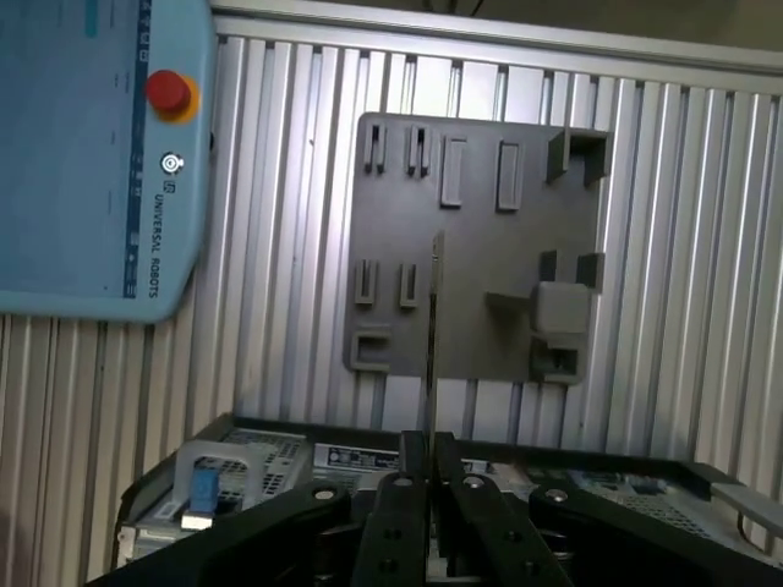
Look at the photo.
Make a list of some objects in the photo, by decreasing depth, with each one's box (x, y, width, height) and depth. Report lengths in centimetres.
1. gray plastic block: [495, 141, 30, 72], 39.6 cm
2. gray plastic block: [399, 263, 21, 46], 39.5 cm
3. gray plastic block: [406, 125, 26, 52], 39.5 cm
4. gray plastic block: [349, 324, 43, 49], 39.5 cm
5. gray plastic block: [362, 124, 25, 50], 39.4 cm
6. gray plastic block: [440, 137, 27, 71], 39.4 cm
7. gray plastic board: [344, 114, 266, 269], 39.4 cm
8. gray plastic block: [354, 259, 24, 47], 39.0 cm
9. gray plastic block: [530, 334, 56, 51], 38.8 cm
10. gray plastic block: [547, 128, 65, 59], 38.7 cm
11. gray plastic block: [538, 251, 20, 30], 38.6 cm
12. gray plastic block: [576, 253, 28, 39], 38.1 cm
13. gray plastic block: [530, 281, 61, 54], 26.6 cm
14. blue connector: [188, 470, 31, 45], 24.7 cm

